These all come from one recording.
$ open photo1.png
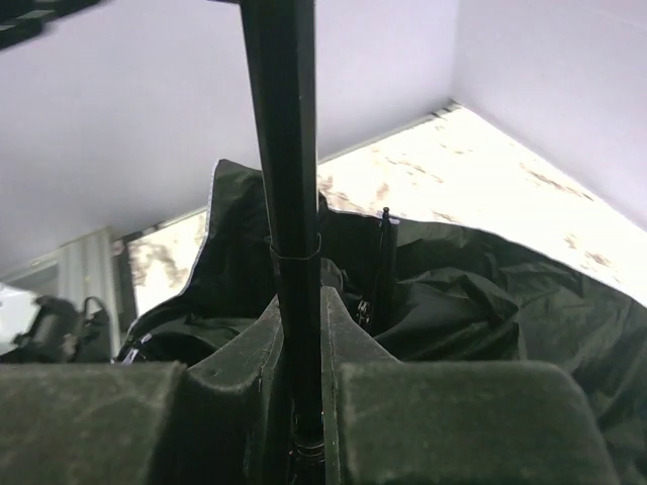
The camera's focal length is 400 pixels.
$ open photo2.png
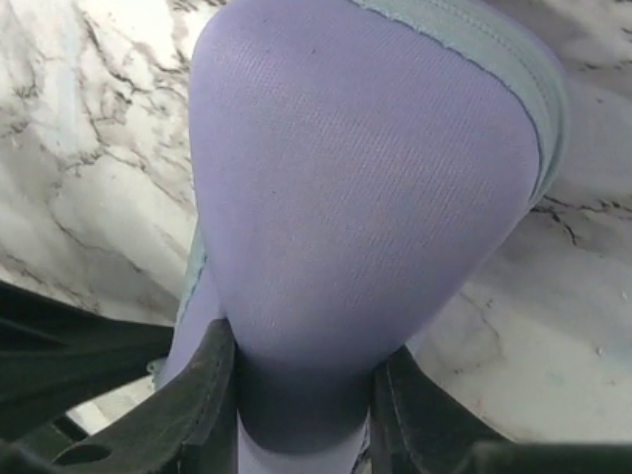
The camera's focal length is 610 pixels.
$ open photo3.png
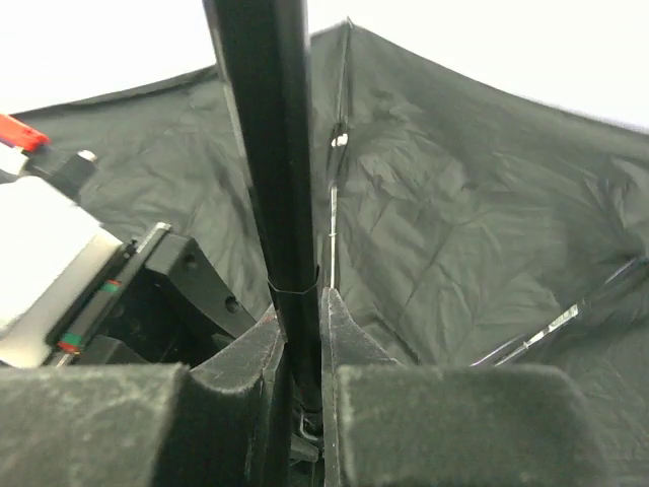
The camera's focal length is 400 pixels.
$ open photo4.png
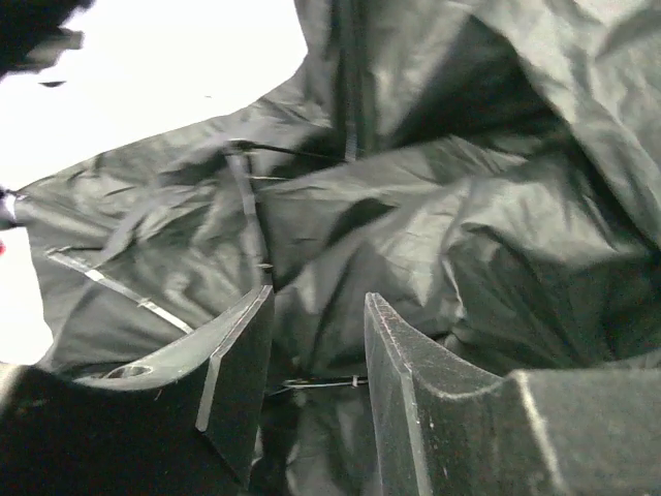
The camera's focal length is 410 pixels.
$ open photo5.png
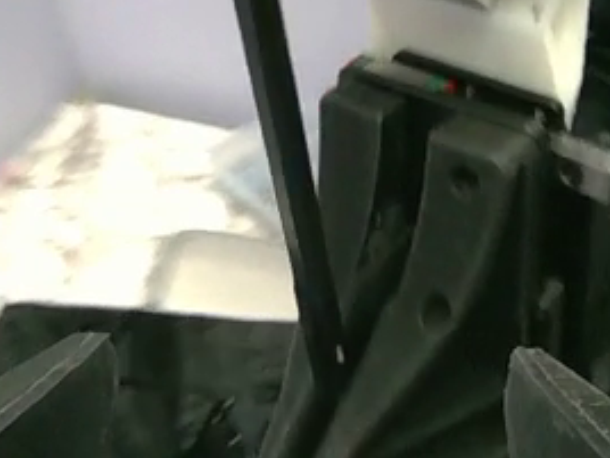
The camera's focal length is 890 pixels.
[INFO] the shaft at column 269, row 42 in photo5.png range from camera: 0.164 m
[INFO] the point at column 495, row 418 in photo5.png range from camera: 0.232 m
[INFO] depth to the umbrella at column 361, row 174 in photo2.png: 0.099 m
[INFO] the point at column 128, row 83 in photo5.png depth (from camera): 1.016 m
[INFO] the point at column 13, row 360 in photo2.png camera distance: 0.192 m
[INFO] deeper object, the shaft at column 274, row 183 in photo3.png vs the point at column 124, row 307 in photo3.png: the point at column 124, row 307 in photo3.png
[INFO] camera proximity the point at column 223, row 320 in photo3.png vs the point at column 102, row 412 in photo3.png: the point at column 102, row 412 in photo3.png
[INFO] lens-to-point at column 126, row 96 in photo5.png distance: 1.029 m
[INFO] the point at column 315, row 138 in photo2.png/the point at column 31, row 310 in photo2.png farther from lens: the point at column 31, row 310 in photo2.png
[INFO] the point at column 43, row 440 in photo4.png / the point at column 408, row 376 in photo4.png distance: 0.056 m
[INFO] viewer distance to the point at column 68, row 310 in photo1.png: 0.471 m
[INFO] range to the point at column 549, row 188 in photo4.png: 0.202 m
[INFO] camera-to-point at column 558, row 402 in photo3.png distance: 0.032 m
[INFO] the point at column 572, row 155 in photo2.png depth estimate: 0.132 m
